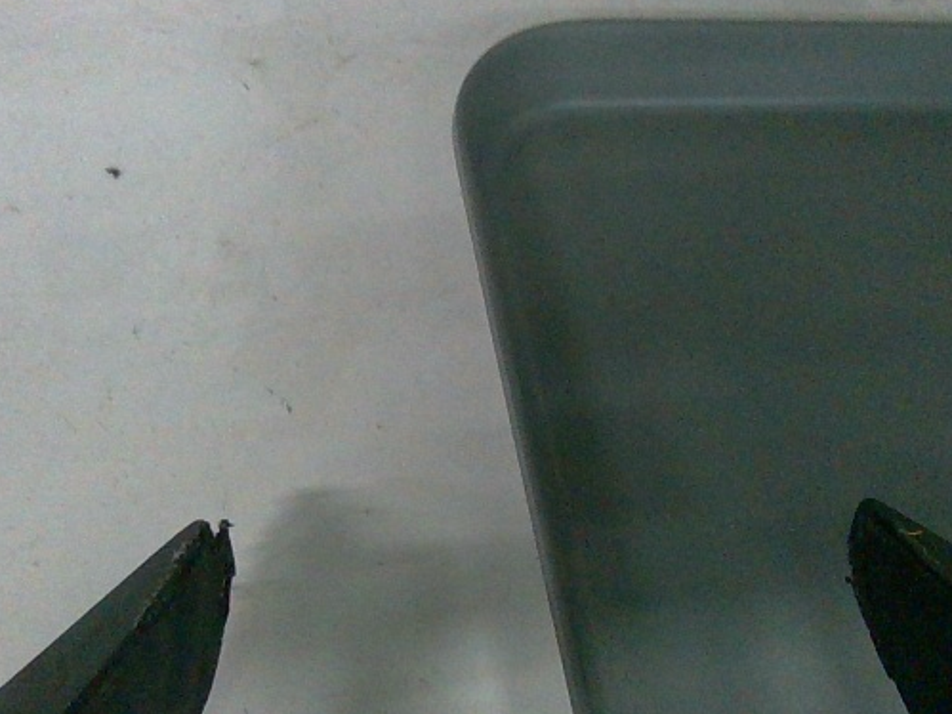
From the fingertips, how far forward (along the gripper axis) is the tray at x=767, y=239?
approx. 0.075 m
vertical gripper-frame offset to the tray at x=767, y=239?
up: 0.011 m
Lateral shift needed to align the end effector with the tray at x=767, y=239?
right: 0.056 m
